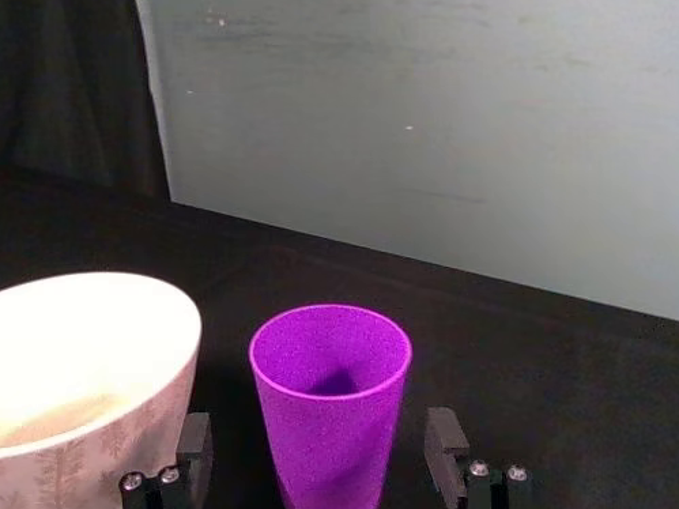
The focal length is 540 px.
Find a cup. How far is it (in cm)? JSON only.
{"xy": [329, 365], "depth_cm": 24.9}
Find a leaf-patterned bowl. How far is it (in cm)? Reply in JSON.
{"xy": [48, 387], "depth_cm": 28.7}
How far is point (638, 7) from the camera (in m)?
0.540
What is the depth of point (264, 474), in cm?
26.2
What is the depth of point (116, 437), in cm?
19.1
